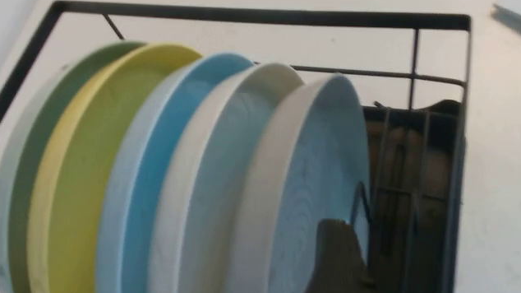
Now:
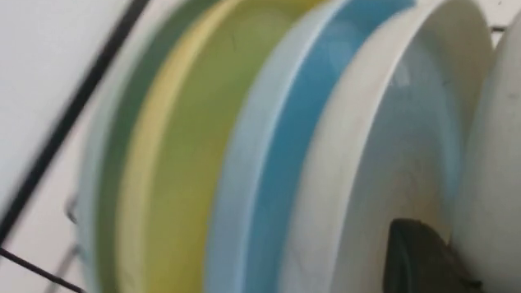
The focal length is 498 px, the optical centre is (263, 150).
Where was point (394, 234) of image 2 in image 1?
on the gripper
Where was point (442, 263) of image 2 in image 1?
on the gripper
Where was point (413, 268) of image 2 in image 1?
on the gripper
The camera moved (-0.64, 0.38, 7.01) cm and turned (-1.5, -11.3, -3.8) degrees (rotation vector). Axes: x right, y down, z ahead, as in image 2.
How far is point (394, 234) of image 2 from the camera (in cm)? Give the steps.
In image 1: it moves with the camera, so can't triangulate
Depth by eye ≈ 10.6 cm
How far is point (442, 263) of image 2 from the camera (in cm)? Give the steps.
In image 1: it moves with the camera, so can't triangulate
Depth by eye ≈ 9.0 cm
